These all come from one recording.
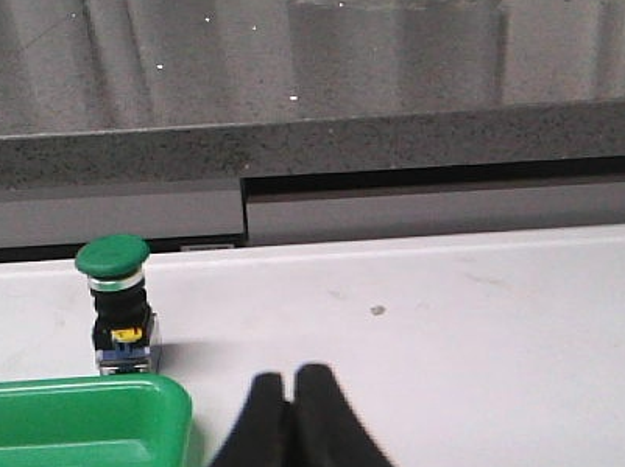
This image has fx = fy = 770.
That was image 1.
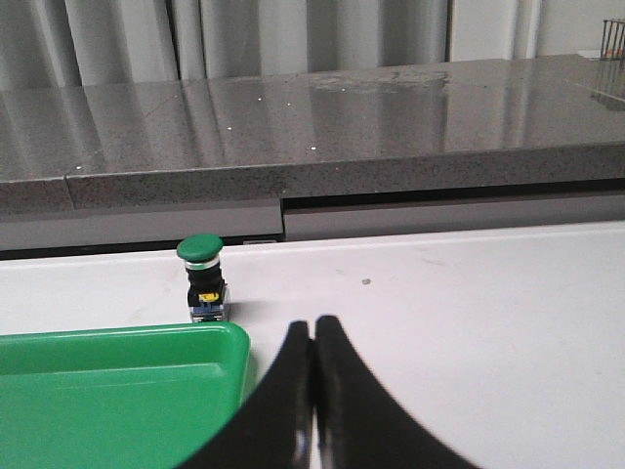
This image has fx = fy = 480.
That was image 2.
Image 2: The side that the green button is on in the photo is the left.
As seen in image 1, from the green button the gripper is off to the right.
